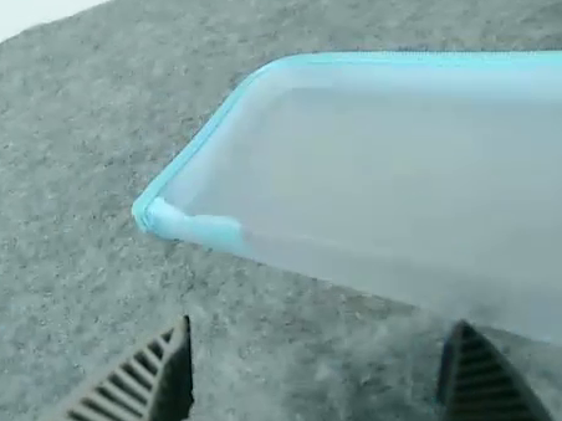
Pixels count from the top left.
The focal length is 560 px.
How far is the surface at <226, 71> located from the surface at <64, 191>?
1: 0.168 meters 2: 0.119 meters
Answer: 2
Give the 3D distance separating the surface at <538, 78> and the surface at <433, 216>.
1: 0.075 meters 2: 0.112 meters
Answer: 1
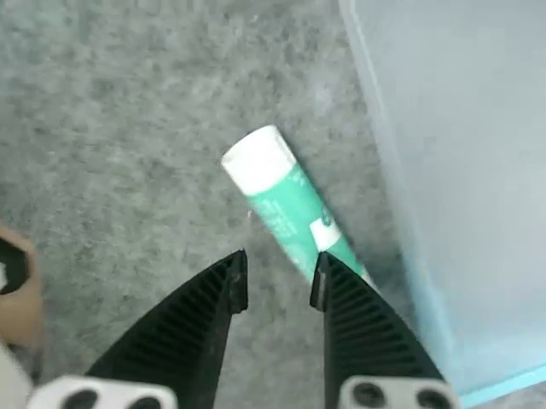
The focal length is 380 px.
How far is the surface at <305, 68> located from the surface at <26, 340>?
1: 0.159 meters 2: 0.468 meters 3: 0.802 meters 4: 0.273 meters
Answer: 1
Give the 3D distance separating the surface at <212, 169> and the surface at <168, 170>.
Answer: 0.015 meters
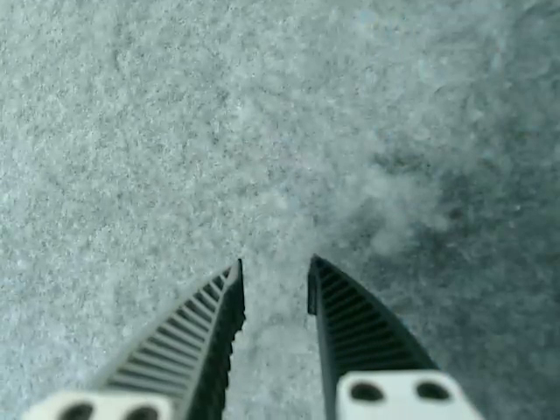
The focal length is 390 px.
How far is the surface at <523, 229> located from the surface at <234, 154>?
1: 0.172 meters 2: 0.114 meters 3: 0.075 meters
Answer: 2
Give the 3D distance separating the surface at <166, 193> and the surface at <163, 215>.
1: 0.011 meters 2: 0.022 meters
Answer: 1
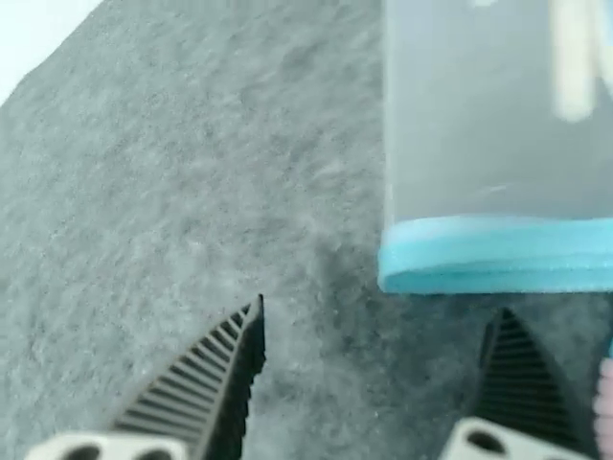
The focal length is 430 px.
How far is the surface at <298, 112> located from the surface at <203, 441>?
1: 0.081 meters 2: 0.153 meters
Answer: 2
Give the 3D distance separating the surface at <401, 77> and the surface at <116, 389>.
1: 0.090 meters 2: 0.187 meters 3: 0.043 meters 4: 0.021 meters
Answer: 2
